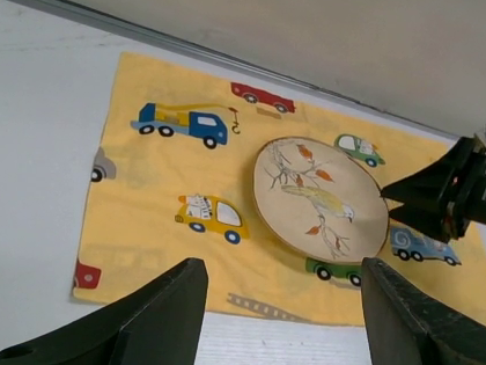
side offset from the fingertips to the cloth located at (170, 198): 13.6 cm left
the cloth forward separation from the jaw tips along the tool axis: 25.3 cm
